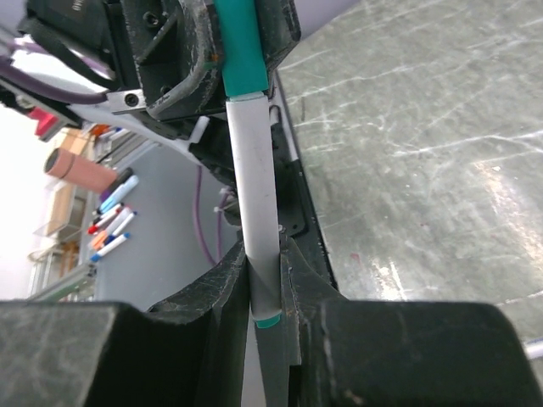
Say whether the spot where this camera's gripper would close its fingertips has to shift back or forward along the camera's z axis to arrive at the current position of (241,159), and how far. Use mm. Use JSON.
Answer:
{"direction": "back", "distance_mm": 46}

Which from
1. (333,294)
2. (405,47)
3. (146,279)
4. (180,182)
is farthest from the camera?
(180,182)

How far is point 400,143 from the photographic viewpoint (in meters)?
0.415

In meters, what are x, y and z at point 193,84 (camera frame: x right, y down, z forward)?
(-0.025, -0.034, 0.096)

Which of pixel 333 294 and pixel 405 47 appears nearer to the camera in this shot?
pixel 333 294

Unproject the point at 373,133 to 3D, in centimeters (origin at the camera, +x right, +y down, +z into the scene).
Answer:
(12.7, -9.1, 44.3)

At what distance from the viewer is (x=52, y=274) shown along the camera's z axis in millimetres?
1905

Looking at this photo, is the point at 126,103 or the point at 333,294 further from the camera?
the point at 126,103

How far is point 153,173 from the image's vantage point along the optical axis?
2.327ft

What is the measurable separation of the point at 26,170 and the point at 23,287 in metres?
0.737

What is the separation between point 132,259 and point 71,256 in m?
1.609

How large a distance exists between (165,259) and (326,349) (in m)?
0.595

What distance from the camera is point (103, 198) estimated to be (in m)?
0.766

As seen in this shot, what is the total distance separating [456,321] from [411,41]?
51.9 centimetres

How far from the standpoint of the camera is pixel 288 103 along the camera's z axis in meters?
0.558

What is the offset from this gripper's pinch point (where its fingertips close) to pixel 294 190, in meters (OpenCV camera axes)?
(0.029, -0.035, 0.323)

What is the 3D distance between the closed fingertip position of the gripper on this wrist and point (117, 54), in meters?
0.109

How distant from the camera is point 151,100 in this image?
0.139m

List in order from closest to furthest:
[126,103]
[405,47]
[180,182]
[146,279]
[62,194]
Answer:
[126,103] → [405,47] → [146,279] → [180,182] → [62,194]

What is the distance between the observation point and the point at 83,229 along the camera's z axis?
0.802 m

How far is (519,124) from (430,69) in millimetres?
135

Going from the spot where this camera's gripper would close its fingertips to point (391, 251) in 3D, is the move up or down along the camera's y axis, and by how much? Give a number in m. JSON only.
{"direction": "down", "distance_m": 0.037}

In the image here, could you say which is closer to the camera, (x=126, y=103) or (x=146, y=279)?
(x=126, y=103)

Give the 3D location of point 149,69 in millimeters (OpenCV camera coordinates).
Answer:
(-53, -55, 137)

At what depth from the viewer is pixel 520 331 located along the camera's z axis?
0.937 feet

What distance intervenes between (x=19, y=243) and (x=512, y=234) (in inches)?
97.61

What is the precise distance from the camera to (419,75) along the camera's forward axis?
0.435m
